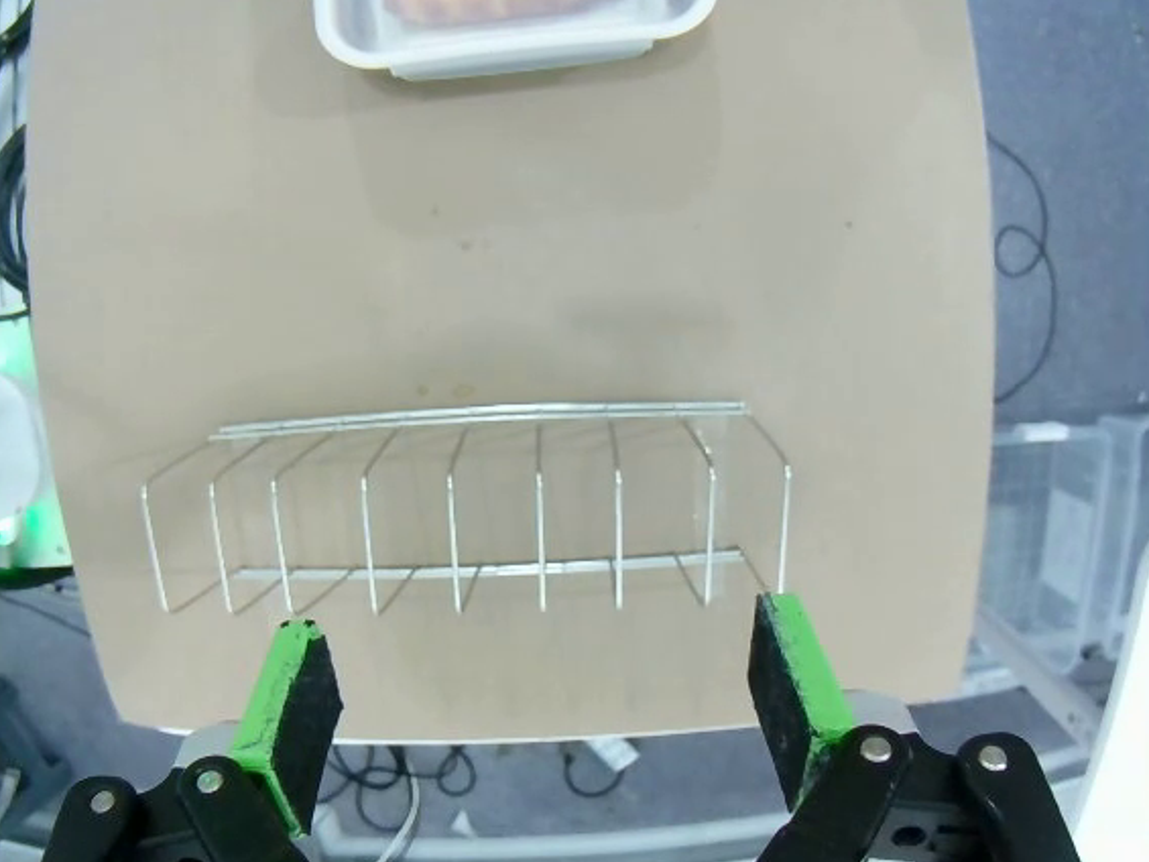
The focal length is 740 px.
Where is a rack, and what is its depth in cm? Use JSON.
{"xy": [621, 490], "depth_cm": 37.7}
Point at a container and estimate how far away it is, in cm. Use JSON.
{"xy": [385, 13], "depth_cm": 34.6}
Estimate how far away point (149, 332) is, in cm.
39.1
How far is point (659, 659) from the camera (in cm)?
43.2
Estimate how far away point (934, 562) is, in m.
0.42
